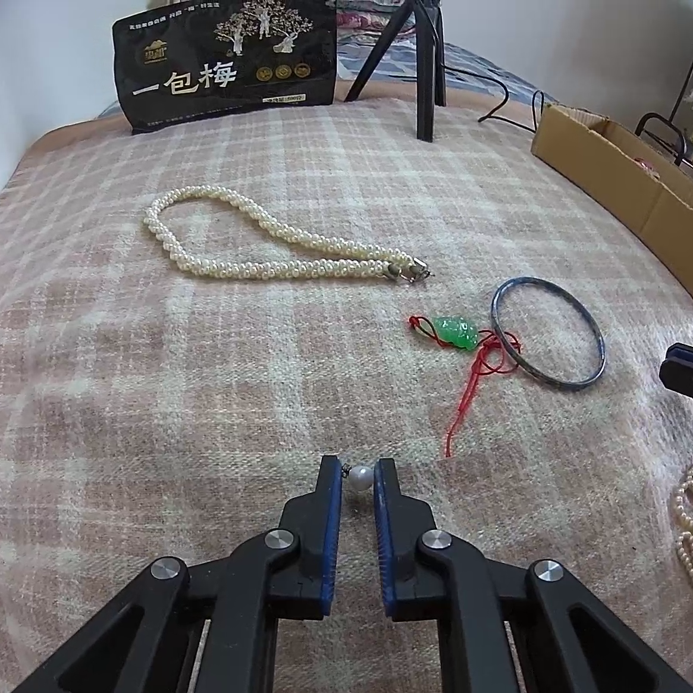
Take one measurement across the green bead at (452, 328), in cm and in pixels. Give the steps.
Actual size ≈ 2.3 cm
Opposite edges: (433, 320), (478, 341)
Size in pixels = √((478 − 433)² + (341 − 320)²) = 50 px
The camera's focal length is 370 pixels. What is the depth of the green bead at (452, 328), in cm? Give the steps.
Distance = focal length × actual size / size in pixels = 370 × 2.3 / 50 = 17.0 cm
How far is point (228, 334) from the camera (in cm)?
15.3
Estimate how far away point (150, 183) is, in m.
0.218
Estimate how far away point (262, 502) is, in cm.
11.9
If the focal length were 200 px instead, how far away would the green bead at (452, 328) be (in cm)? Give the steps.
Distance = focal length × actual size / size in pixels = 200 × 2.3 / 50 = 9.2 cm
